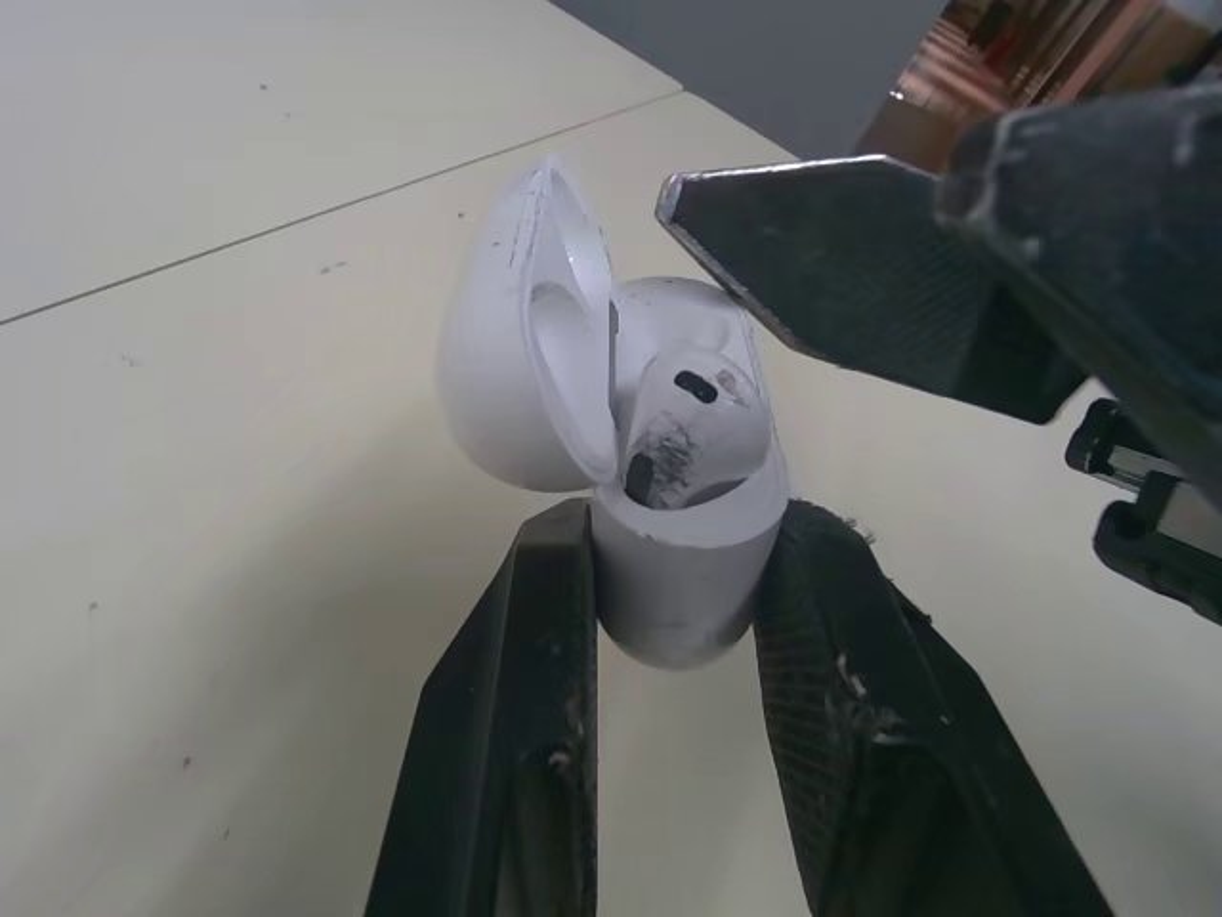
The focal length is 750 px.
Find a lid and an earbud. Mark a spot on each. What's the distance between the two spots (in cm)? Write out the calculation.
Lid: pixel (527, 342), depth ≈ 6.5 cm
Earbud: pixel (701, 425), depth ≈ 7.4 cm
Difference across the image ≈ 1.7 cm
Depth difference = 7.4 - 6.5 = 0.9 cm
Straight-line distance = √(difference across the image² + depth difference²) = √(1.7² + 0.9²) = 1.9 cm
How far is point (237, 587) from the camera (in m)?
0.15
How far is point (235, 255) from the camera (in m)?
0.23
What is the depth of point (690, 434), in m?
0.07
